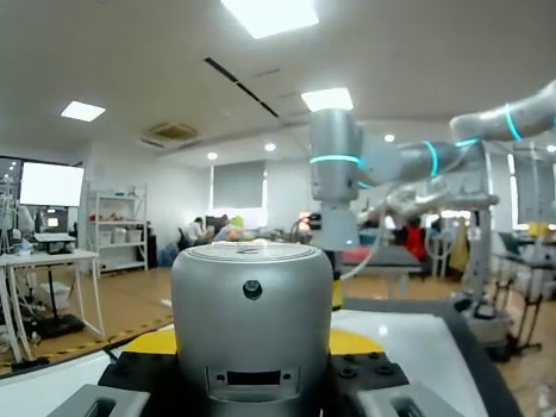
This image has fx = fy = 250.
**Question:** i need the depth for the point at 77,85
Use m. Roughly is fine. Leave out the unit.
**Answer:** 2.1

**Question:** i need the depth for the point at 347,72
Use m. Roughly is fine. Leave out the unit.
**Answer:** 2.5

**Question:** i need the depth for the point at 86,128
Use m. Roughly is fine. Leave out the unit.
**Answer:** 3.3

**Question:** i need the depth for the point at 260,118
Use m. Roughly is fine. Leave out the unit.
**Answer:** 3.8

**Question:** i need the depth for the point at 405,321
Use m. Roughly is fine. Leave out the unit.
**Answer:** 0.5

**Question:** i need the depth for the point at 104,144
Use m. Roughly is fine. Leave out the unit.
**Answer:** 4.0

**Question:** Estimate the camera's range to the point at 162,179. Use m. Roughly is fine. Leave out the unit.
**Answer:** 5.3

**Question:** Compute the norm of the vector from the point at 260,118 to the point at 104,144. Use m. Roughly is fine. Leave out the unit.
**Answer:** 3.2

